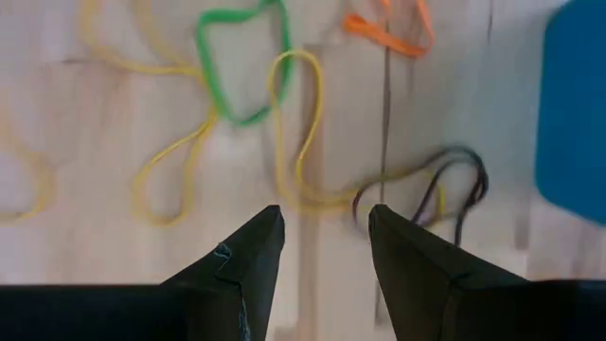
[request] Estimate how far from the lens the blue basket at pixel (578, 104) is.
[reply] Close to 0.143 meters.
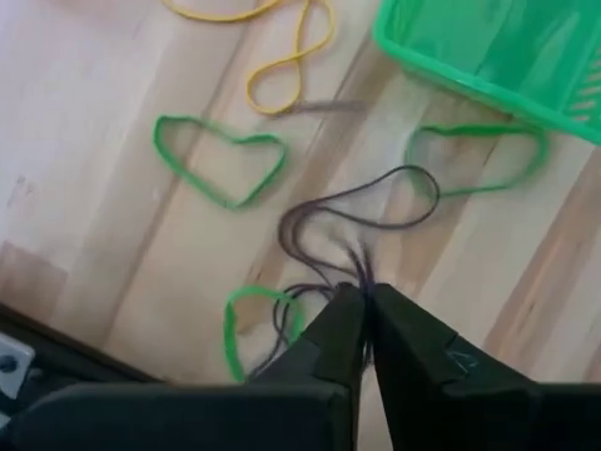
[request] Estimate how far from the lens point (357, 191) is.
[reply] Close to 0.211 meters.
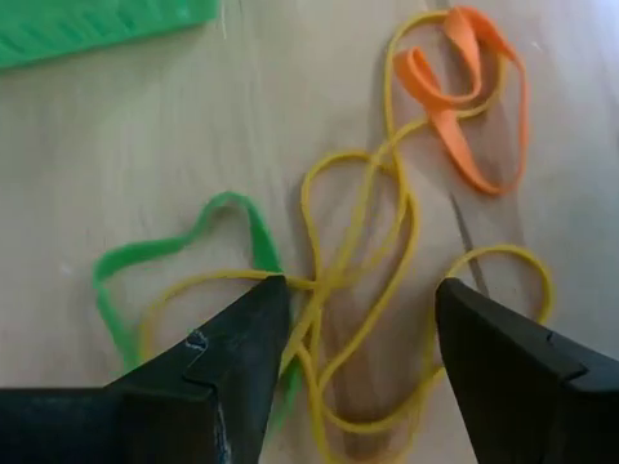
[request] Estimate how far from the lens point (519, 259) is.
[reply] Close to 0.114 meters.
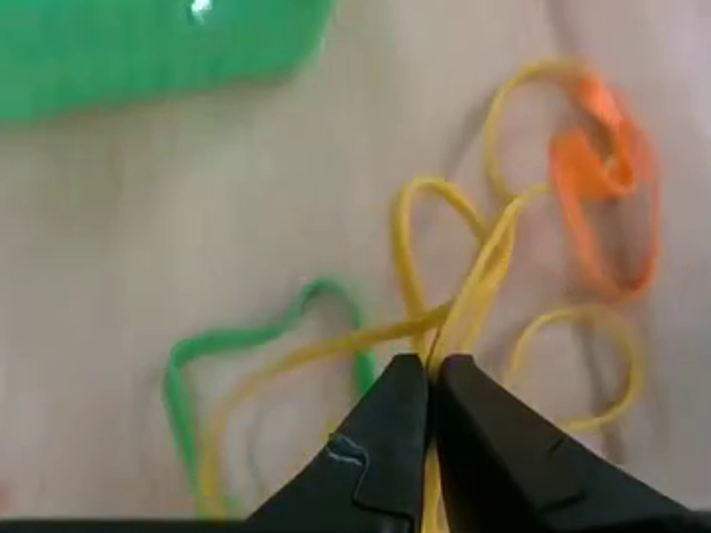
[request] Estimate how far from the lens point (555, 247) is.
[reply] Close to 0.154 meters.
